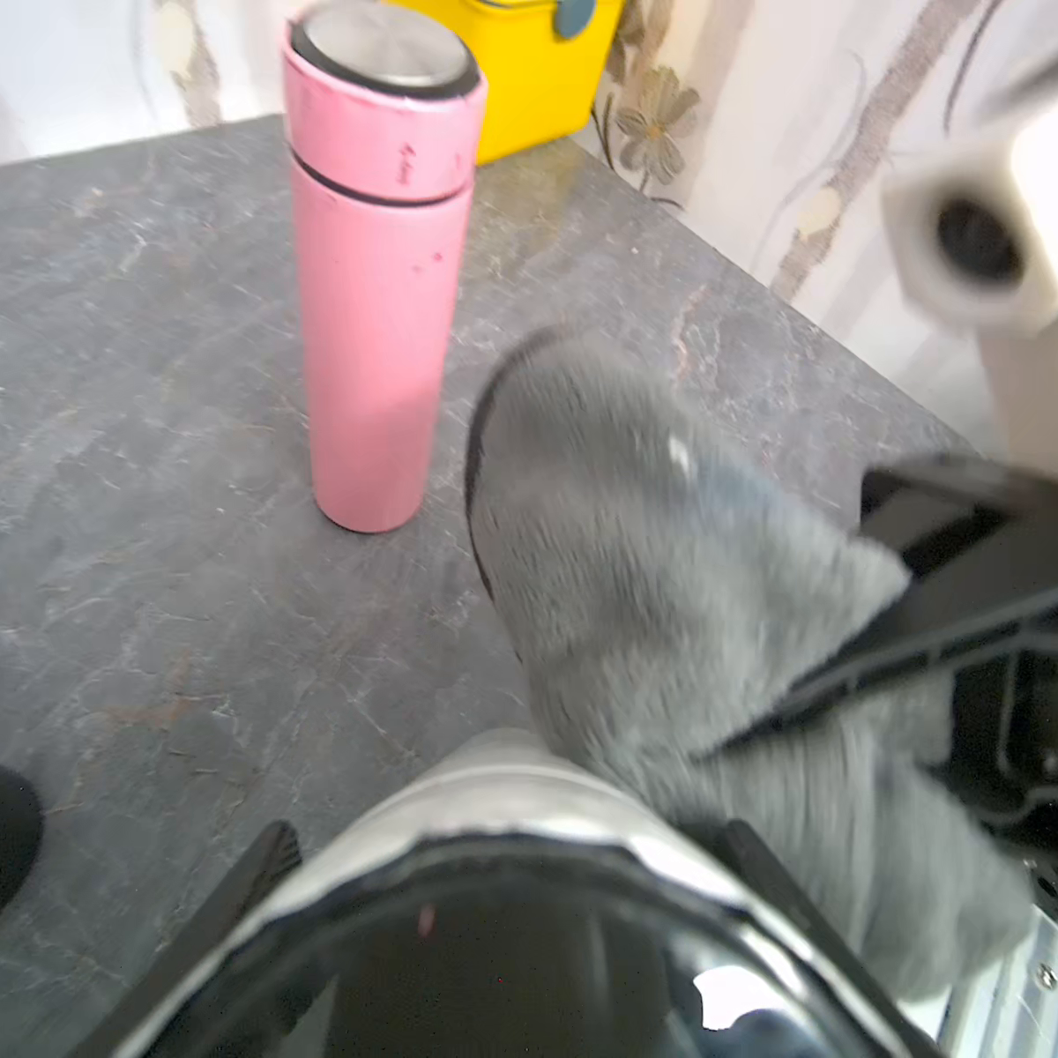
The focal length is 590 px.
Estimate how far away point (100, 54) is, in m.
0.456
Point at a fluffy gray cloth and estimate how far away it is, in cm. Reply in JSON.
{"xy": [674, 585], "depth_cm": 10.8}
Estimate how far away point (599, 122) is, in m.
0.717
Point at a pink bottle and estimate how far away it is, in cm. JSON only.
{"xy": [386, 90], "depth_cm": 16.9}
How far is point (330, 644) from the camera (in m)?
0.301
